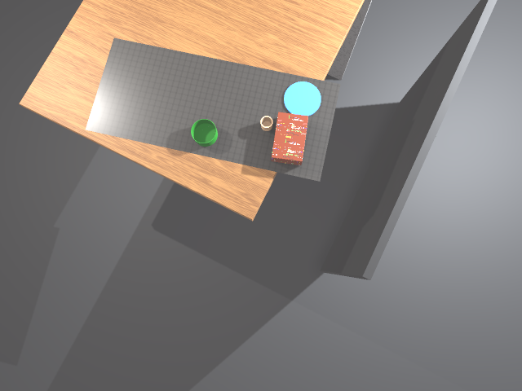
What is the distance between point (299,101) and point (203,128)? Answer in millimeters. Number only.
271

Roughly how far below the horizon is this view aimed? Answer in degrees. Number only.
80

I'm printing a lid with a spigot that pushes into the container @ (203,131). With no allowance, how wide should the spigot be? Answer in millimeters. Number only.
65

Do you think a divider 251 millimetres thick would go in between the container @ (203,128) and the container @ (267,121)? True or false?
false

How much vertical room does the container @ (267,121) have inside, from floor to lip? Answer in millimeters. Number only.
29

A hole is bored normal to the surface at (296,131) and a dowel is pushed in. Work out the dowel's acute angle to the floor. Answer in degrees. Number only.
90

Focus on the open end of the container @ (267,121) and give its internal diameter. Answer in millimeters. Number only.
27

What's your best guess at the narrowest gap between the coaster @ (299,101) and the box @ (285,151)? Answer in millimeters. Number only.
9

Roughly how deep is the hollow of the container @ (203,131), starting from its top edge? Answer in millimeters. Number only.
29

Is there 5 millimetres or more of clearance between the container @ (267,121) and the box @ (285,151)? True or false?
true

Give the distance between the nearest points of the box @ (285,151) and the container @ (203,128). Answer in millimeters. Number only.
153

